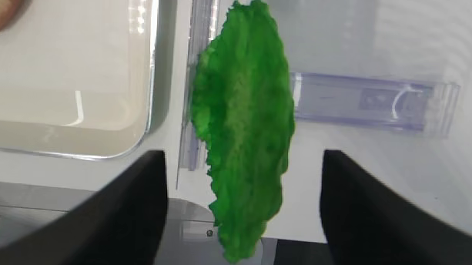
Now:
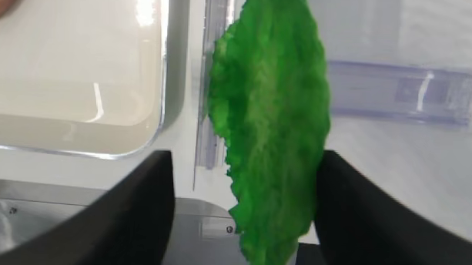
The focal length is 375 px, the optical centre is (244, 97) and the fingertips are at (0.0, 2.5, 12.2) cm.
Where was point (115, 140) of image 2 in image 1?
[102, 143]
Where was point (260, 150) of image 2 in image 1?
[236, 150]
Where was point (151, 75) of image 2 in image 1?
[138, 84]
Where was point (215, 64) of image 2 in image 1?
[199, 74]
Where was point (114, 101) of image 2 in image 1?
[99, 107]
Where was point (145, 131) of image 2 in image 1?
[131, 135]
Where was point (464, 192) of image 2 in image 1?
[422, 192]
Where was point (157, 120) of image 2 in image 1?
[144, 125]
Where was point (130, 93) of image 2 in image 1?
[117, 100]
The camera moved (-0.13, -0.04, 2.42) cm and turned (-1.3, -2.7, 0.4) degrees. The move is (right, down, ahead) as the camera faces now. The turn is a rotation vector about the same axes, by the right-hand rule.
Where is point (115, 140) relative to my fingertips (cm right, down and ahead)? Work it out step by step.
In image 1: (102, 143)
Lens distortion: small
With the camera's turn undone = (102, 143) rotated by (1.3, 2.7, -0.4) degrees = (122, 135)
Shift in x = 122 - 115 = 7 px, too small to triangulate
Depth ≈ 22.5 cm
Right of the camera = (x - centre x) * depth / focal length = (115 - 244) * 22.5 / 375 = -7.7 cm
Down from the camera = (y - centre y) * depth / focal length = (140 - 97) * 22.5 / 375 = 2.6 cm
Offset = (right, down, depth) - fingertips = (-7.7, 2.6, 22.5) - (0.0, 2.5, 12.2) = (-7.7, 0.1, 10.3) cm
Would the fingertips close on that exact spot? no
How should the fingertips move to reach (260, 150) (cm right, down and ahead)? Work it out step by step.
In image 1: (236, 150)
Lens distortion: small
With the camera's turn undone = (236, 150) rotated by (1.3, 2.7, -0.4) degrees = (254, 141)
Shift in y = 141 - 150 = -9 px, too small to triangulate
Depth ≈ 13.9 cm
Right of the camera = (x - centre x) * depth / focal length = (260 - 244) * 13.9 / 375 = 0.6 cm
Down from the camera = (y - centre y) * depth / focal length = (150 - 97) * 13.9 / 375 = 2.0 cm
Offset = (right, down, depth) - fingertips = (0.6, 2.0, 13.9) - (0.0, 2.5, 12.2) = (0.6, -0.5, 1.7) cm
Would the fingertips close on that exact spot? no
